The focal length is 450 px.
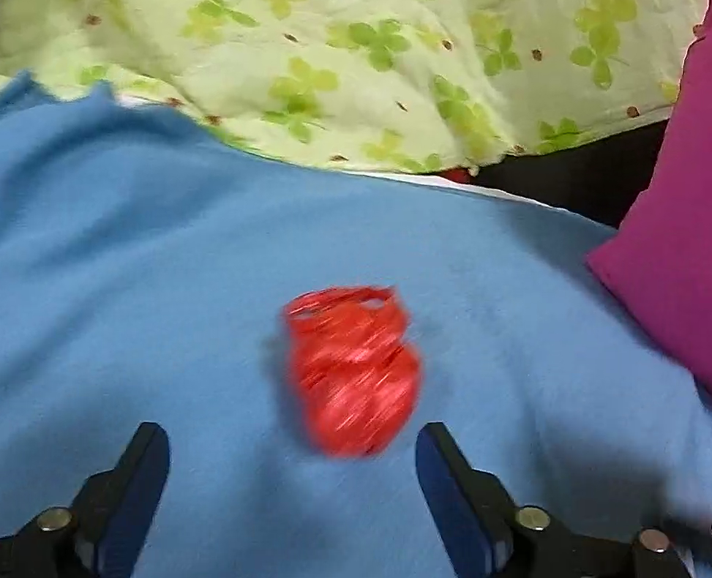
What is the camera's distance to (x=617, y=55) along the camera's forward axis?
1.578ft

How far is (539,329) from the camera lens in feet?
1.084

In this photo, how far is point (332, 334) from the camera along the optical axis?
0.677 ft

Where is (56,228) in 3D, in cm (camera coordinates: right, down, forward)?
(-23.6, -5.2, 29.9)

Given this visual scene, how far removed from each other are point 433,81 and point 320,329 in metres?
0.570

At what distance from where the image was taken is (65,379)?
0.657 feet

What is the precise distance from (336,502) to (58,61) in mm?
777

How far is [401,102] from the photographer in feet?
2.078

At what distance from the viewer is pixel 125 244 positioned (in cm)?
31.7

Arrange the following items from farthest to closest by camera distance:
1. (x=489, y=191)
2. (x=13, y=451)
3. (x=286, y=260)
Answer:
(x=489, y=191), (x=286, y=260), (x=13, y=451)

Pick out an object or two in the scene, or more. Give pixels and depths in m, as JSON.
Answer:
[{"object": "crumpled red plastic bag", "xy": [353, 372], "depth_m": 0.193}, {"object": "wide blue fleece blanket", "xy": [115, 339], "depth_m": 0.233}]

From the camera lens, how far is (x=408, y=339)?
0.285m

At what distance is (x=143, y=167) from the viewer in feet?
1.191

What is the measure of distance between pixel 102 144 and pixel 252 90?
0.875 feet

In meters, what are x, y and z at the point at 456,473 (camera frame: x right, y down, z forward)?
(0.023, 0.039, 0.090)

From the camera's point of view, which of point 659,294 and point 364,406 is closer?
point 364,406

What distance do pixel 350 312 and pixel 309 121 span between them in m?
0.451

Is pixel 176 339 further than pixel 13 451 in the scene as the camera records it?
Yes
